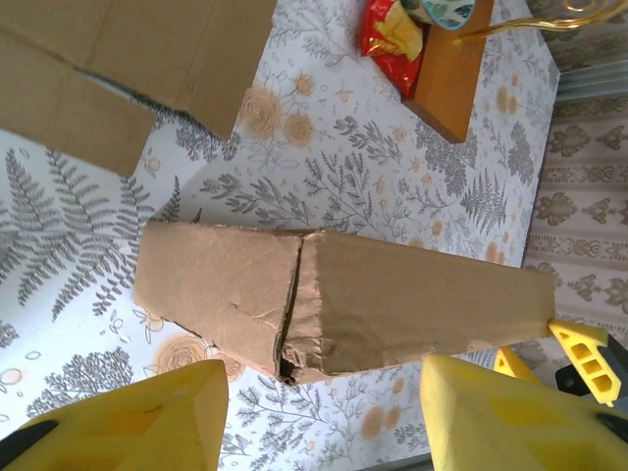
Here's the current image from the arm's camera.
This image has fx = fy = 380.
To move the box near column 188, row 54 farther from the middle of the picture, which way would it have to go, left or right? left
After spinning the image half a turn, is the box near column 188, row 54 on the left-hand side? no
